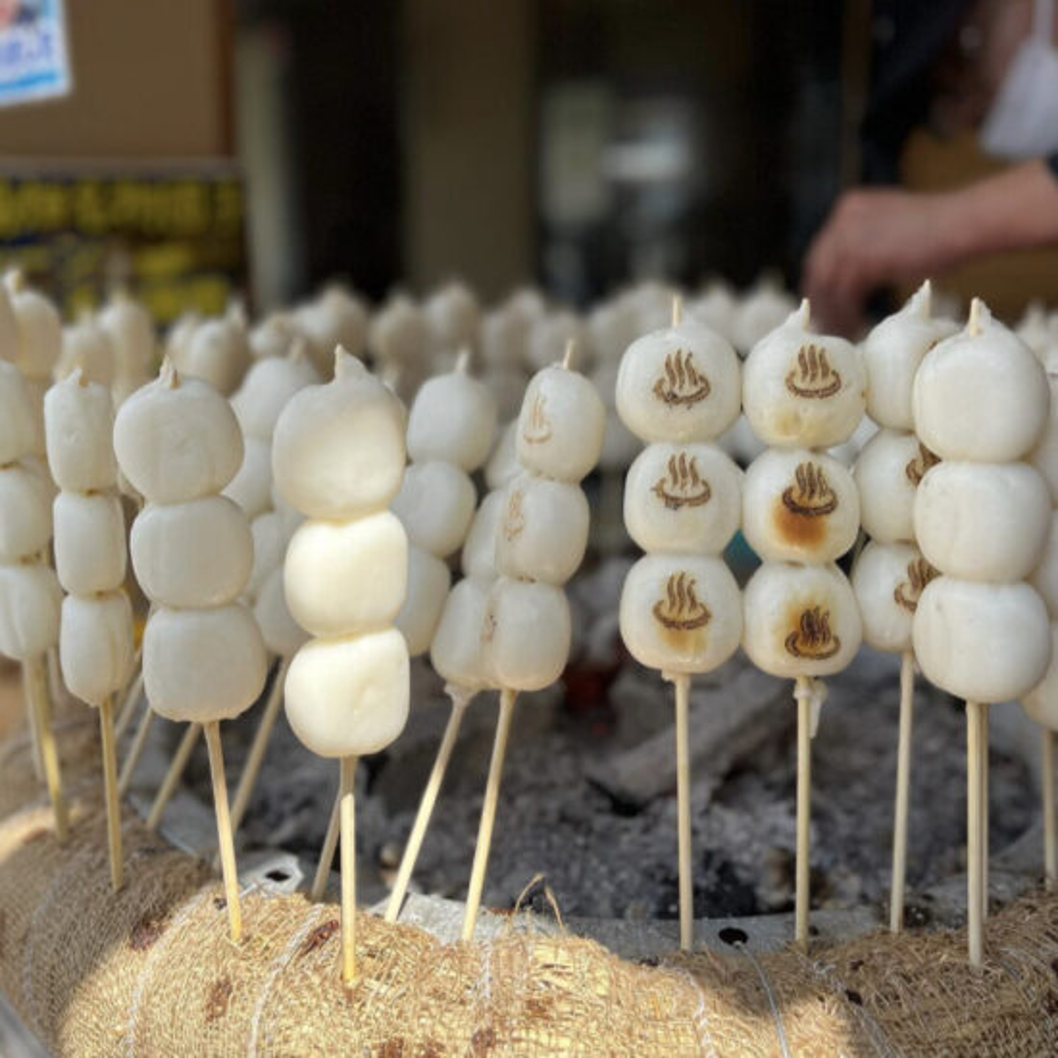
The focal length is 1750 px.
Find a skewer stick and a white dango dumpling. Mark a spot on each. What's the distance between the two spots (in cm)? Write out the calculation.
Skewer stick: at (903, 791), depth ≈ 63.3 cm
White dango dumpling: at (341, 445), depth ≈ 56.1 cm
Gap across the image ≈ 23.1 cm
Depth gap = 63.3 - 56.1 = 7.2 cm
Total distance = sqrt(gap across the image^2 + depth gap^2) = sqrt(23.1^2 + 7.2^2) = 24.2 cm
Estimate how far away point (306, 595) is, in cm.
57.5
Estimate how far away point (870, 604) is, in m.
0.624
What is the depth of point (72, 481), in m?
0.618
